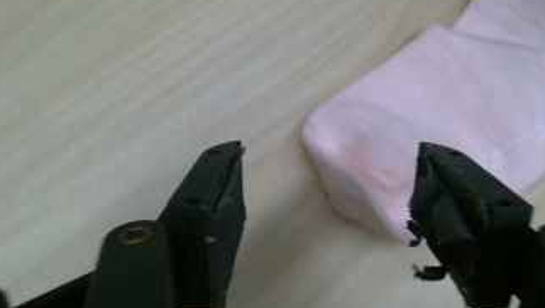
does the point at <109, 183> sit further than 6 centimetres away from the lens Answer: Yes
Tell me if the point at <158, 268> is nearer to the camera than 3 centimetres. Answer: No
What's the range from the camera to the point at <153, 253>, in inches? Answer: 2.6 inches
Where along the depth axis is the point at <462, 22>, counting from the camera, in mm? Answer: 175 millimetres
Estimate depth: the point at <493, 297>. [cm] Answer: 7.2 centimetres
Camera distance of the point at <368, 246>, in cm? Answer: 14.1 centimetres
